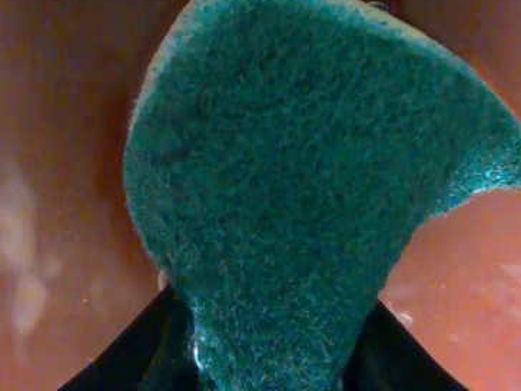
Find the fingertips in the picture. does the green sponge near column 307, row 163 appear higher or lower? higher
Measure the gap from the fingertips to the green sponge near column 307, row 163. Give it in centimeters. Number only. 4.2
